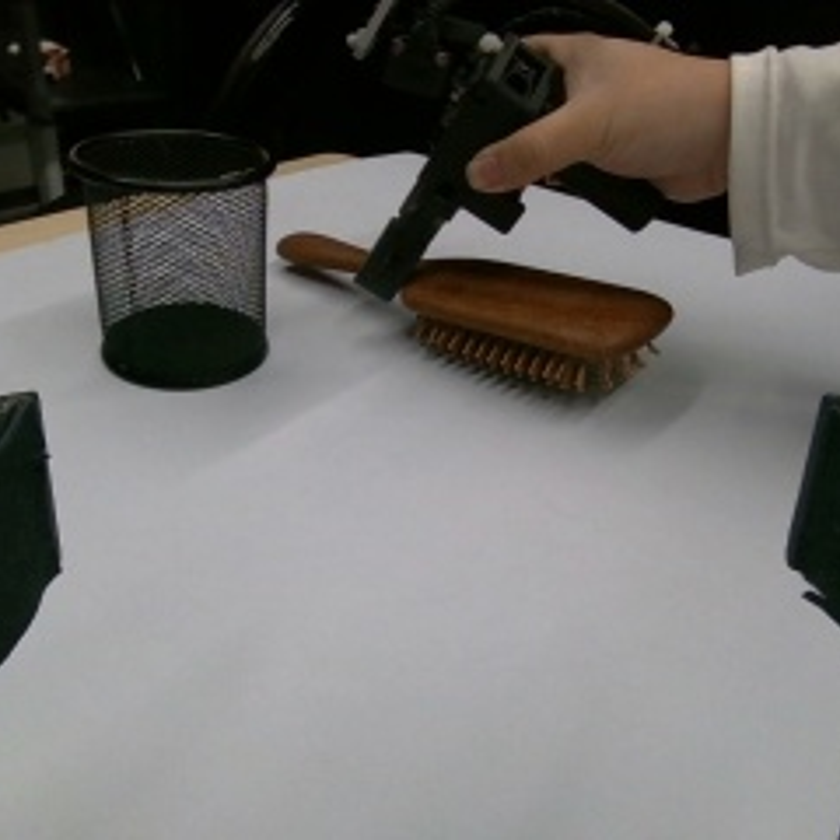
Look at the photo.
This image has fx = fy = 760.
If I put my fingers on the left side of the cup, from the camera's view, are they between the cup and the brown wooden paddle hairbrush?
No.
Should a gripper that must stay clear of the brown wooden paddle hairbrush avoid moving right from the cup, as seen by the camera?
Yes.
